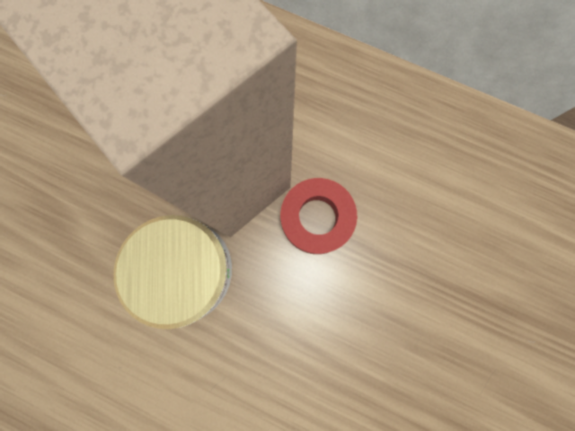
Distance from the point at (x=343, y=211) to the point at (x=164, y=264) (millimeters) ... 145 mm
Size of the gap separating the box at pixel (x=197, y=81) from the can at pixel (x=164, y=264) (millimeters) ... 6 mm
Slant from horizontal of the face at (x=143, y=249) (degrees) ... 0 degrees
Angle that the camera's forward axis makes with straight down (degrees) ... 9 degrees
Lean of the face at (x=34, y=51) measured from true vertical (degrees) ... 90 degrees
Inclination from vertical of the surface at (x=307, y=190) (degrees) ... 90 degrees
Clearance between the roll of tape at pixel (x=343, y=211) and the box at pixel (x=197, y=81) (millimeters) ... 5 mm
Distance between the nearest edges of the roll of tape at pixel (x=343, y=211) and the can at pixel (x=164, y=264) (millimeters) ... 49 mm
